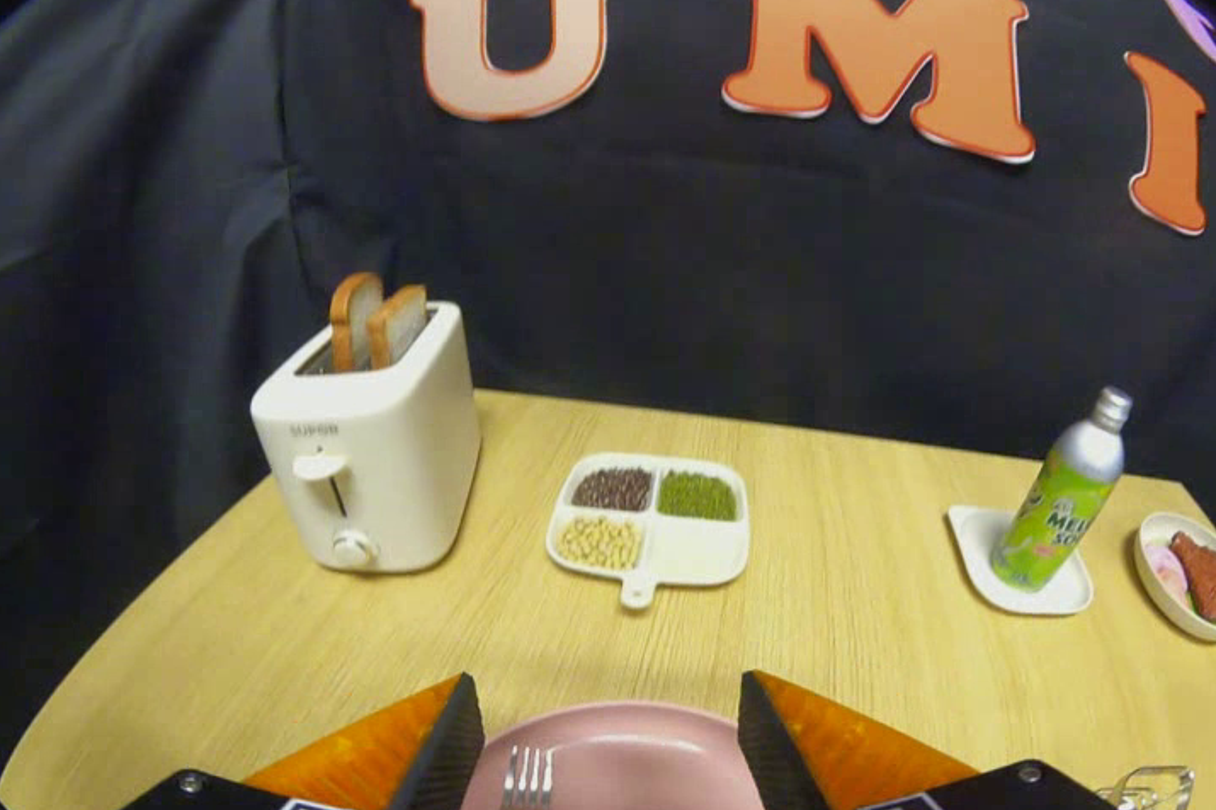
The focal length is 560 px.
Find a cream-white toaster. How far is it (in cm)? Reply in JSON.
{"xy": [369, 463], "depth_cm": 32.3}
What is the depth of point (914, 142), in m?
0.430
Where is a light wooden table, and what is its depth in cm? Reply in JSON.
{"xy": [852, 625], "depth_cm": 35.8}
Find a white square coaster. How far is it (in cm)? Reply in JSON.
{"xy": [983, 547], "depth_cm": 41.3}
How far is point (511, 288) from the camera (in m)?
0.712
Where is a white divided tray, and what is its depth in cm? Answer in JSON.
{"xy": [652, 523], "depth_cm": 44.6}
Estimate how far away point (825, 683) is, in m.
0.316
